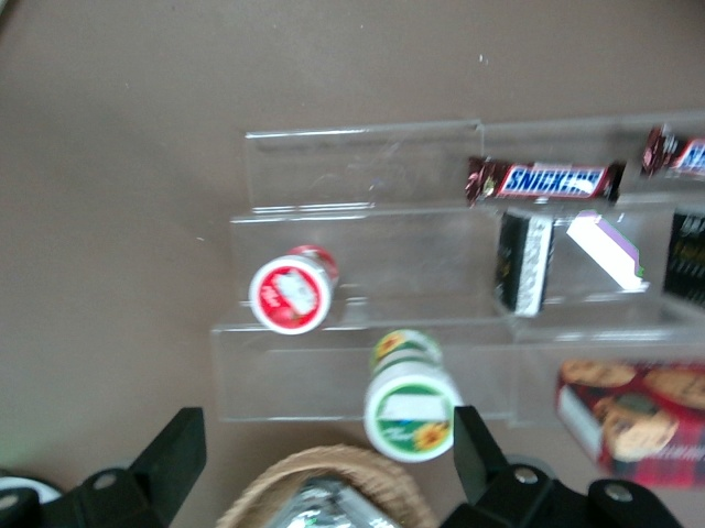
[request] Along the gripper's pointing direction, how far is the fingertip plane from the green gum? Use a full sentence.
[reply] The along-axis distance from the fingertips to the green gum works out to 7.5 centimeters.
[request] Lateral offset, tool tip to the green gum? Use a full sentence.
[reply] Measured sideways from the fingers, the position of the green gum is 4.0 centimeters right.
